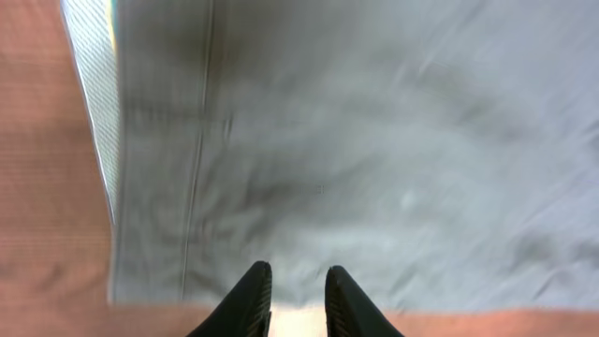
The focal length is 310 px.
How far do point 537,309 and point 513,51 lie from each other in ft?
0.74

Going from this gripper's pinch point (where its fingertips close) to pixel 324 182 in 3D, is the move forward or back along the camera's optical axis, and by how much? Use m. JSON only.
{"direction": "forward", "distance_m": 0.084}

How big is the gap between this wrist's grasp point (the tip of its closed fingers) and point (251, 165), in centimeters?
8.7

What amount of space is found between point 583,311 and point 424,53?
0.28 m

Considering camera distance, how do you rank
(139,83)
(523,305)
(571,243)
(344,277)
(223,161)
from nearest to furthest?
(344,277) < (139,83) < (223,161) < (571,243) < (523,305)

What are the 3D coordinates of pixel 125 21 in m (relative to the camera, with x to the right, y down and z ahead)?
(-0.077, -0.065, 0.133)

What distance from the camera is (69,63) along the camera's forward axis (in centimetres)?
13.8

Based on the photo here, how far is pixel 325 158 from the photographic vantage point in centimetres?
17.2

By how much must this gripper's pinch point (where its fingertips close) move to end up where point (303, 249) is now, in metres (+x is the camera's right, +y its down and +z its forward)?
(0.003, 0.019, 0.105)

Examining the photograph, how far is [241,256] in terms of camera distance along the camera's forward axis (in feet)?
0.65

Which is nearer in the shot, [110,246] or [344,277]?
[344,277]

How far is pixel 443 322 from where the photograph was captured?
0.25 meters

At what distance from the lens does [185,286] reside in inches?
8.14

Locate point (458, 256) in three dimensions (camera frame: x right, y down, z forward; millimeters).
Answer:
(114, 62, 218)

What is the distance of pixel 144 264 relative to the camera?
195 millimetres

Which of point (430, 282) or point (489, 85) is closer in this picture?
point (489, 85)

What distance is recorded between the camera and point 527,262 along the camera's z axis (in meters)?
0.23

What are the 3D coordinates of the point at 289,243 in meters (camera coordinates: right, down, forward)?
(-0.007, 0.048, 0.197)

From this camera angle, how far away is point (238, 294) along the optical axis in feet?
0.23

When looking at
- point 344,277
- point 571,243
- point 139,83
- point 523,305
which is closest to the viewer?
point 344,277

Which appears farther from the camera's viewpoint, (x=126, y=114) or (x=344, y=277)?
(x=126, y=114)

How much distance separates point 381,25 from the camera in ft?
0.47

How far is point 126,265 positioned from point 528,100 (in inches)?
10.27

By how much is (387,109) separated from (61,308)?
249mm

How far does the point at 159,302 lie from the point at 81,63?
0.525 ft

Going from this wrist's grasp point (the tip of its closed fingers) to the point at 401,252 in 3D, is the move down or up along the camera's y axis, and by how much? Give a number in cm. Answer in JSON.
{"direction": "down", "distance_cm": 2.4}

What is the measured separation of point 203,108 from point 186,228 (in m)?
0.08
